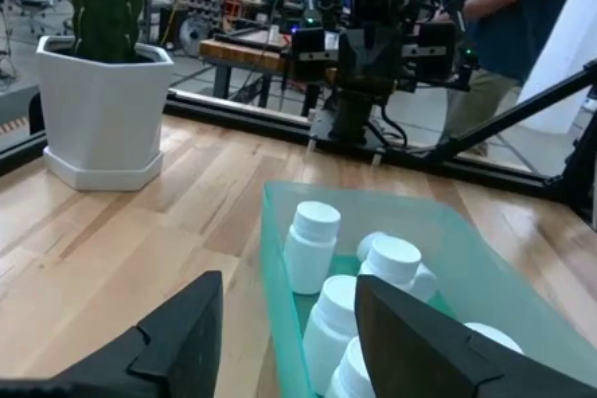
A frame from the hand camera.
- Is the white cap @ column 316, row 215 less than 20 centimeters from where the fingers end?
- no
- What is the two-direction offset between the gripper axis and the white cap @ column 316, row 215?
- right: 3.7 centimeters and down: 5.9 centimeters
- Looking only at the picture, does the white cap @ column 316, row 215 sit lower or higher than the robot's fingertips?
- higher
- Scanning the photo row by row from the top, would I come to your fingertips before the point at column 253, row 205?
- no
